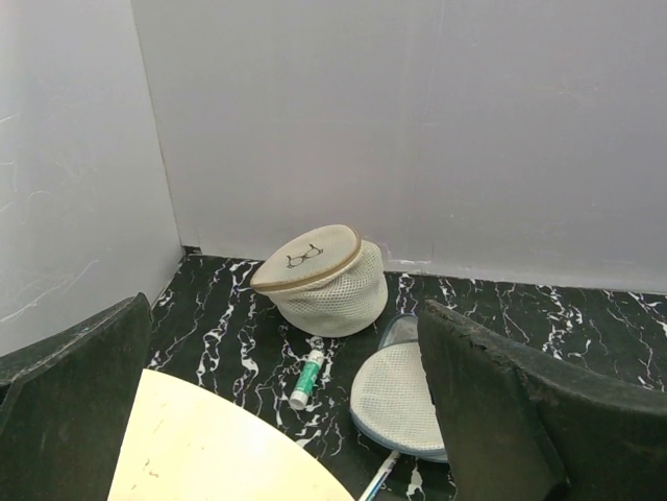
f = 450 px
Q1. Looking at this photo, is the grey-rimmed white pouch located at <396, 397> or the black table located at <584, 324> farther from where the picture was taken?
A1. The black table

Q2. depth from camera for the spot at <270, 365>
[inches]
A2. 22.5 inches

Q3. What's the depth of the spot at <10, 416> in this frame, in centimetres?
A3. 7.0 centimetres

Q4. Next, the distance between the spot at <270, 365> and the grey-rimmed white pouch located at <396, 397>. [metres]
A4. 0.168 metres

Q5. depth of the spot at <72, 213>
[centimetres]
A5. 51.2 centimetres

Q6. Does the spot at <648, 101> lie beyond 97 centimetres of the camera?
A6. No

